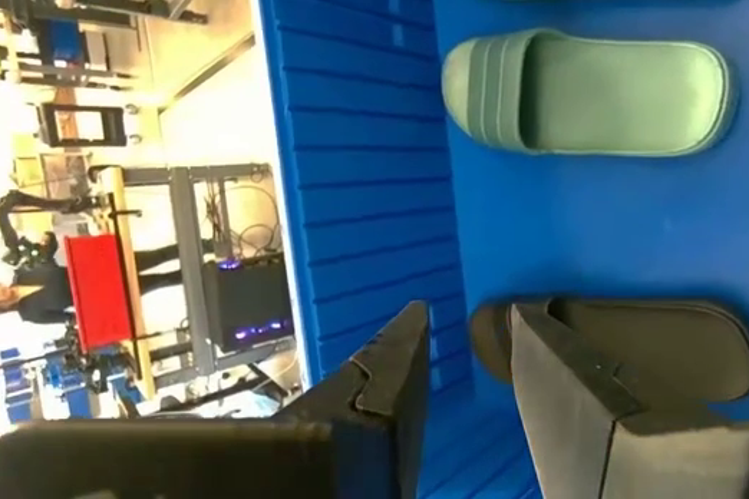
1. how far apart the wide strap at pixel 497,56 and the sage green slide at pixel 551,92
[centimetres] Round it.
Just about 5 centimetres.
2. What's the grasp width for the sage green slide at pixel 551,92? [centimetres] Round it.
Looks like 9 centimetres.
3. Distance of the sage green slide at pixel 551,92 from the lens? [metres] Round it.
Roughly 0.38 metres.
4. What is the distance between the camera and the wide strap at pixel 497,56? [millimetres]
The wide strap at pixel 497,56 sits about 388 millimetres away.
